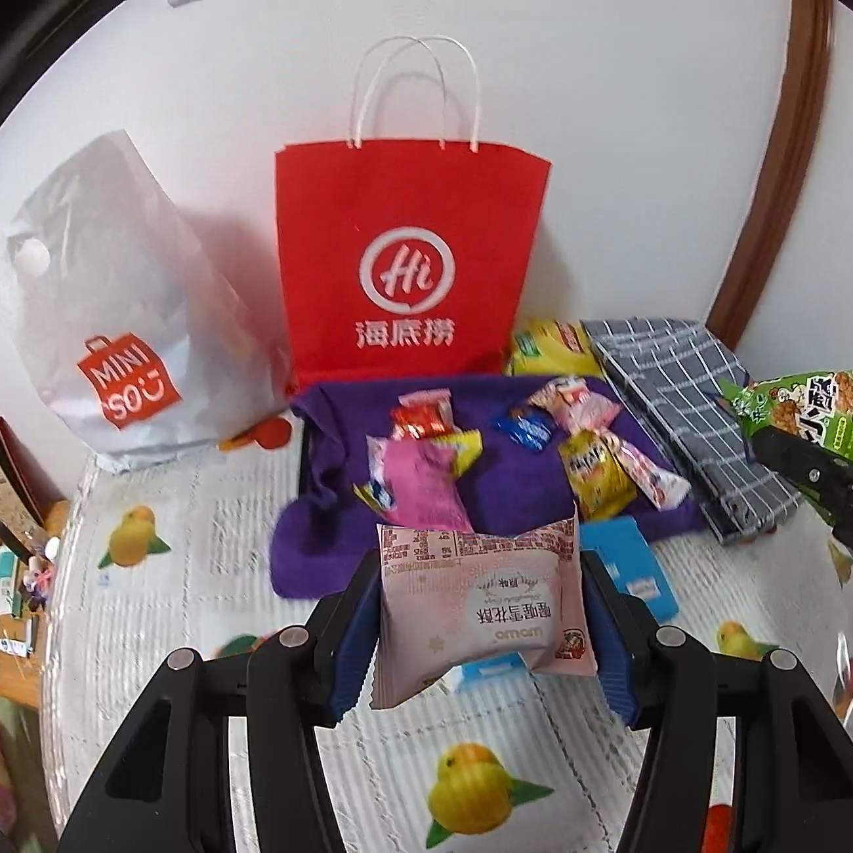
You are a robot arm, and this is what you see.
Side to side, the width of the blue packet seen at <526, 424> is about 5.4 cm.
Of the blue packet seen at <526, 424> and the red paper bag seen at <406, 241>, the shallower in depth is the red paper bag.
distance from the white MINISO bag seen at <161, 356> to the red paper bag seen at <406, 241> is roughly 23.3 cm
